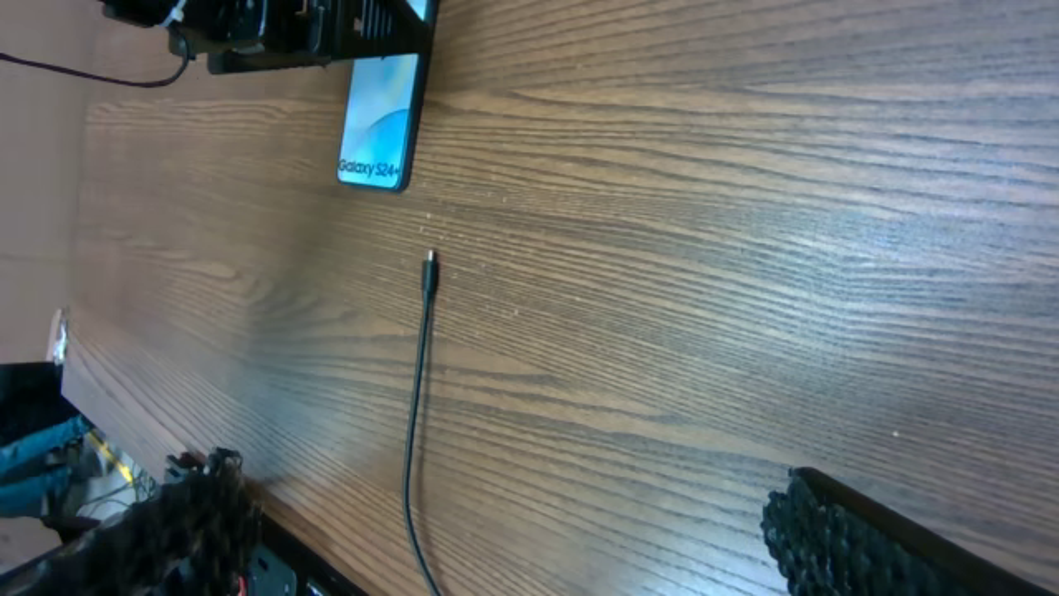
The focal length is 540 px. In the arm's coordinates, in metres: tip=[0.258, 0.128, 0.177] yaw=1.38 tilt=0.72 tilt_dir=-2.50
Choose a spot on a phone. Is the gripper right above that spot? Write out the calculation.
Phone: pixel (388, 81)
Going straight down, the gripper lands at: (743, 380)
Gap right in the picture ≈ -0.239 m
Gap up in the picture ≈ 0.196 m
Picture right, in the arm's axes = (cos(yaw), sin(yaw)) = (cos(1.38), sin(1.38)) = (0.190, 0.982)
Picture up, in the arm's axes = (-sin(yaw), cos(yaw)) = (-0.982, 0.190)
Move = gap right × picture right + gap up × picture up = -0.239 × (0.190, 0.982) + 0.196 × (-0.982, 0.190) = (-0.238, -0.197) m
Target = tip + move = (0.258, 0.128) + (-0.238, -0.197) = (0.020, -0.069) m
Distance to move = √((-0.238)² + (-0.197)²) = 0.309 m
Lined up (within 0.02 m)? 0.309 ≥ 0.02, so no
